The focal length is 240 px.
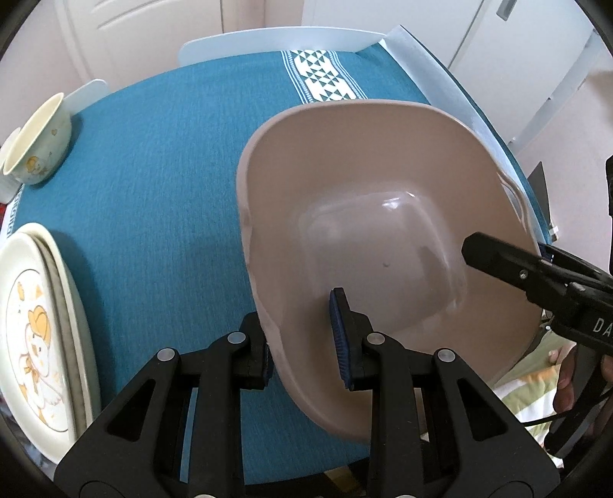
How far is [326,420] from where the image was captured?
0.063 meters

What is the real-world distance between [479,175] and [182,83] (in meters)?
0.282

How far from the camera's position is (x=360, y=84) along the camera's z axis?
0.707 ft

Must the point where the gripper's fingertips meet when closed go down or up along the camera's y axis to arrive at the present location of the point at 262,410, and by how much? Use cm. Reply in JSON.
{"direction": "down", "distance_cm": 7.0}

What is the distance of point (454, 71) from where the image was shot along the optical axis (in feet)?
1.231

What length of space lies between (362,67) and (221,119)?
0.187m

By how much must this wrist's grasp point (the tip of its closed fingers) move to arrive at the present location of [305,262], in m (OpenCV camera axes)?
(0.000, -0.020, 0.009)

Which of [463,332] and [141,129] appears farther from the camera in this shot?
[141,129]

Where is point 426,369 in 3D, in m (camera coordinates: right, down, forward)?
(0.039, 0.043, 0.060)

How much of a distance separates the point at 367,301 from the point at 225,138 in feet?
0.528

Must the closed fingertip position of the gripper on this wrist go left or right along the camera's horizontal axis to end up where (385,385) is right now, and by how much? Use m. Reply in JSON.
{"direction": "right", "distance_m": 0.022}

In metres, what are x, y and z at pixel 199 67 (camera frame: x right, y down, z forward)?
(-0.124, -0.197, 0.197)

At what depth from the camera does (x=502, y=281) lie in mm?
107

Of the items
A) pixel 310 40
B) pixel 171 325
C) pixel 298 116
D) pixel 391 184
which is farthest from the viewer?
pixel 310 40

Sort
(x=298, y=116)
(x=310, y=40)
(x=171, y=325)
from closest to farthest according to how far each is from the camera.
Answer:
(x=298, y=116) < (x=171, y=325) < (x=310, y=40)

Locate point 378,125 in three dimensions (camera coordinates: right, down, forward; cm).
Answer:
(3.9, -6.1, 11.3)

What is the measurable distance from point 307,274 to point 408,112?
112 mm

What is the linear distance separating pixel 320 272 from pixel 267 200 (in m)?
0.057

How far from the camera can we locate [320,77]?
210 mm

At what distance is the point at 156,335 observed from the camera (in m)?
0.118

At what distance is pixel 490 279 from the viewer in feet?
0.381

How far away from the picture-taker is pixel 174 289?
0.130 m

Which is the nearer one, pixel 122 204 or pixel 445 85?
pixel 122 204

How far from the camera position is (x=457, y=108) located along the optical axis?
0.172m

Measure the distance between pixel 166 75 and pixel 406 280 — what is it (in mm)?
322

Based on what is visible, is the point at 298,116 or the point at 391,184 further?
the point at 391,184

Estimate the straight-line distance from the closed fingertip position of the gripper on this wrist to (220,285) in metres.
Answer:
0.053
